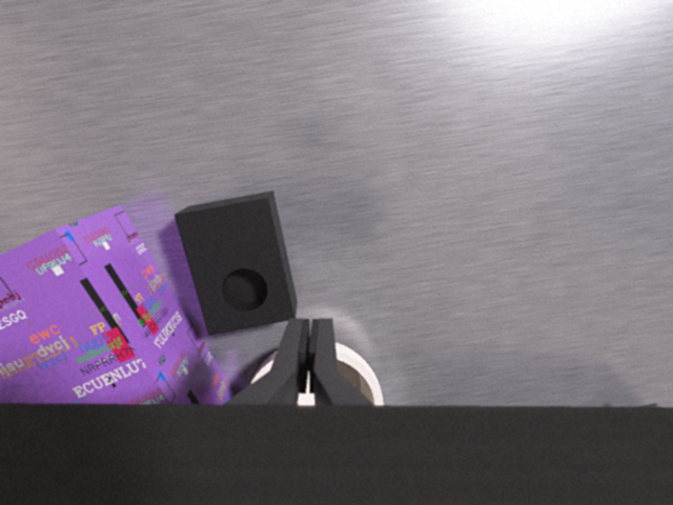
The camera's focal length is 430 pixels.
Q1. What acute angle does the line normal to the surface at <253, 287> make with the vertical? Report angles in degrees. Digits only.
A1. 0

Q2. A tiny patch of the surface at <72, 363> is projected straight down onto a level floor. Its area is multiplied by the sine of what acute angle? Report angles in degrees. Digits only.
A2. 90

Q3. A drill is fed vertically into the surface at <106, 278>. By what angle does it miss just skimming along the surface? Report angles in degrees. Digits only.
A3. 0

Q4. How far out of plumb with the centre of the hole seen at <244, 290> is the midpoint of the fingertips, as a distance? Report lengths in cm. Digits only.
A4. 3

